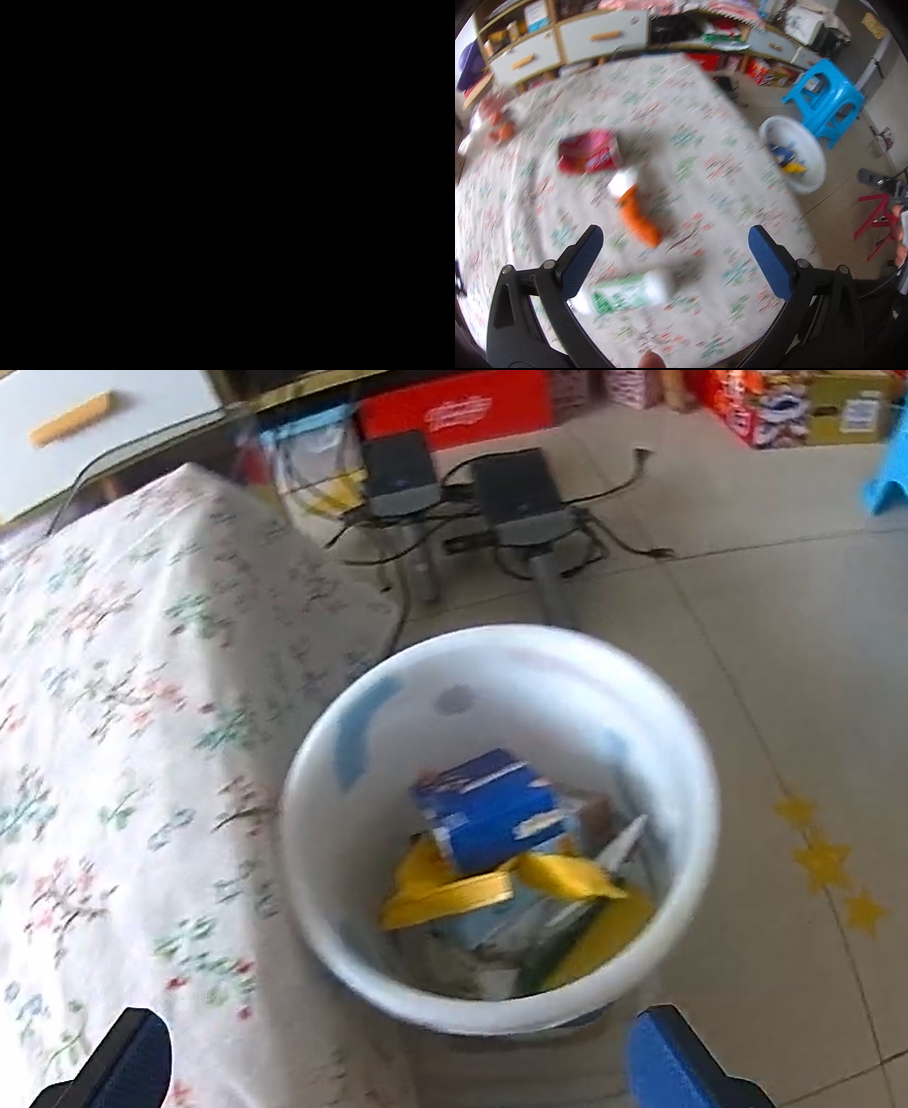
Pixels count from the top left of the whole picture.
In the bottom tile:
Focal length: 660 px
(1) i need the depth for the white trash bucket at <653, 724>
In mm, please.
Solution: 292 millimetres.
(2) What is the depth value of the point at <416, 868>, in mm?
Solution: 335 millimetres.
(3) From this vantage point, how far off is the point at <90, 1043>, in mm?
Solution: 223 millimetres.
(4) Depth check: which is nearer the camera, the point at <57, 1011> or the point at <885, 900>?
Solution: The point at <57, 1011>.
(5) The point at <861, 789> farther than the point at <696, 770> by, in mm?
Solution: 308 millimetres.
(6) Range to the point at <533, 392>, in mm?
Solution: 900 millimetres.
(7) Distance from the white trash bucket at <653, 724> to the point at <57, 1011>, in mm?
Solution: 296 millimetres.
